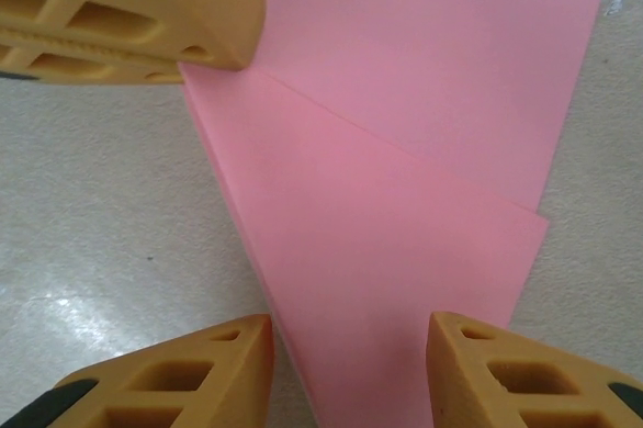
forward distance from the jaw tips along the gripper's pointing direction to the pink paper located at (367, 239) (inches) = 0.8
